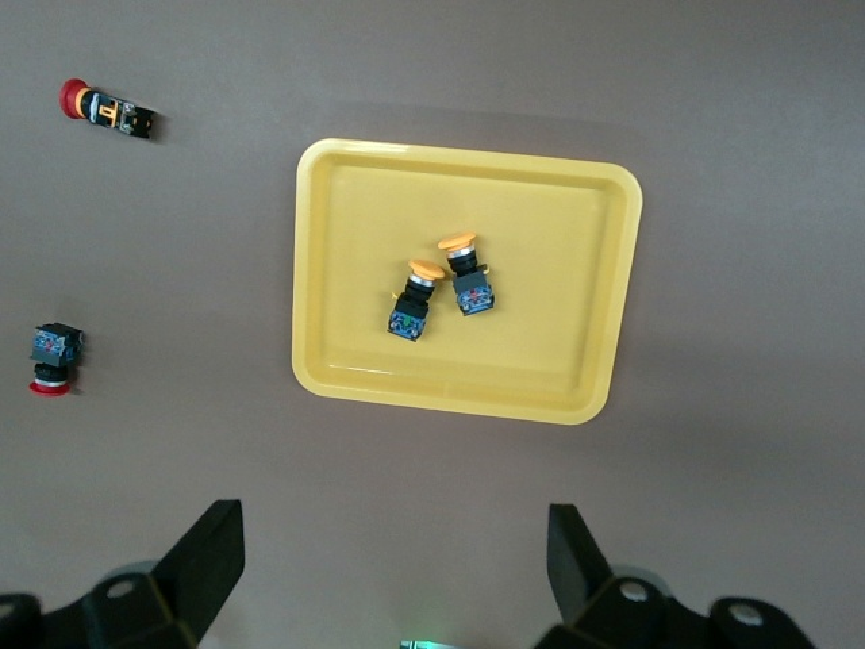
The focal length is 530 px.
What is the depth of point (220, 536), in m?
0.135
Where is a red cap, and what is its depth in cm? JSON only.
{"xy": [70, 88], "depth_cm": 50.2}
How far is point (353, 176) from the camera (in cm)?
53.5
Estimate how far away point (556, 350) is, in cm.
55.9
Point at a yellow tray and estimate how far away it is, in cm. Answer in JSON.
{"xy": [554, 222], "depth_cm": 52.8}
